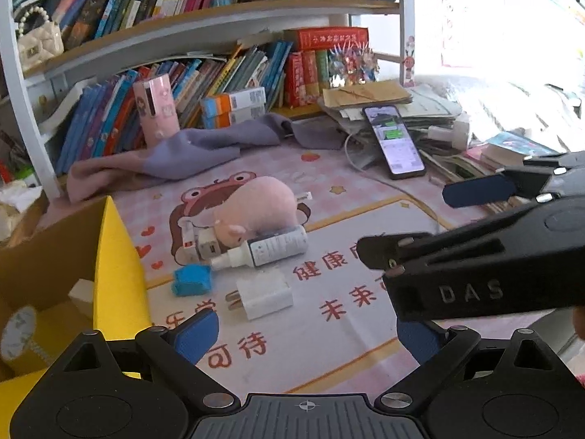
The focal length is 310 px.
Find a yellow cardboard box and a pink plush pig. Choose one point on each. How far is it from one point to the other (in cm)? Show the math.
Yellow cardboard box: pixel (91, 245), depth ≈ 29.6 cm
Pink plush pig: pixel (263, 205), depth ≈ 35.7 cm
Difference across the image ≈ 21.1 cm
Depth difference = 35.7 − 29.6 = 6.1 cm
Straight-line distance = √(difference across the image² + depth difference²) = √(21.1² + 6.1²) = 22.0 cm
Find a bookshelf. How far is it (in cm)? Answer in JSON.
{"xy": [317, 12], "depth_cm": 59.4}
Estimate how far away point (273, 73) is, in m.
0.669
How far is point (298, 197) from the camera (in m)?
0.465
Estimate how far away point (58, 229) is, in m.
0.265
